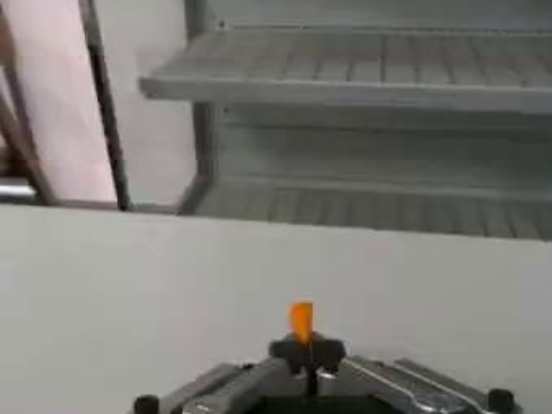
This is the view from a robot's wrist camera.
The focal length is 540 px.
The point at (432,41) appears at a camera distance of 1.115 m.
The point at (253,7) appears at a camera distance of 1.217 m.
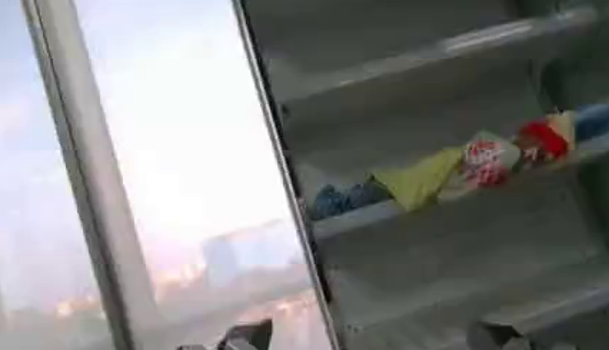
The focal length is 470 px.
The point at (346,106) appears at a camera distance of 1.378 m.
The point at (228,153) appears at a camera distance of 1.699 m.
